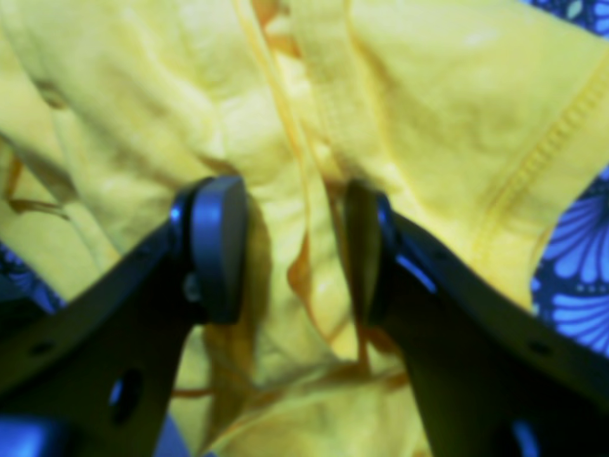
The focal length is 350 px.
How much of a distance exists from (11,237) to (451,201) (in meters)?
0.18

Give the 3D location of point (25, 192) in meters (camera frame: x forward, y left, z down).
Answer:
(0.151, 0.125, -0.016)

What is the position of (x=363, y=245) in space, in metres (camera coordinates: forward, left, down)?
(0.089, -0.015, 0.004)

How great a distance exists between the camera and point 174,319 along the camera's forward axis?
0.08m

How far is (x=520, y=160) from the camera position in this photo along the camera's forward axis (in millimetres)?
91

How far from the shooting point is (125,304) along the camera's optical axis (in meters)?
0.07

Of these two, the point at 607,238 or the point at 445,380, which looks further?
the point at 607,238

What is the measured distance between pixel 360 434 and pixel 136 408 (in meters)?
0.08

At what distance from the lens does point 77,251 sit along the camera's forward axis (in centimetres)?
14.5

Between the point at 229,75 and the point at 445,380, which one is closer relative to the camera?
the point at 445,380

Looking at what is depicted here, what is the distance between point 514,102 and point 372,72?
37 mm

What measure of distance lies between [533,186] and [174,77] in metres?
0.11

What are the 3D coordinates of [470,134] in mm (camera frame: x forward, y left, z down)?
(93, -44, -25)

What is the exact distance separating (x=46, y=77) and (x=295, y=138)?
7.8 cm

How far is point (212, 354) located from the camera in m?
0.11

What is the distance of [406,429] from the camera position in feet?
0.37

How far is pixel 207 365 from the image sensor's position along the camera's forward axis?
0.369 feet

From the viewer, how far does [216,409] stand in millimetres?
122

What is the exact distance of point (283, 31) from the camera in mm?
105

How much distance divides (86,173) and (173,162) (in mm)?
26

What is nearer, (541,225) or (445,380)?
(445,380)
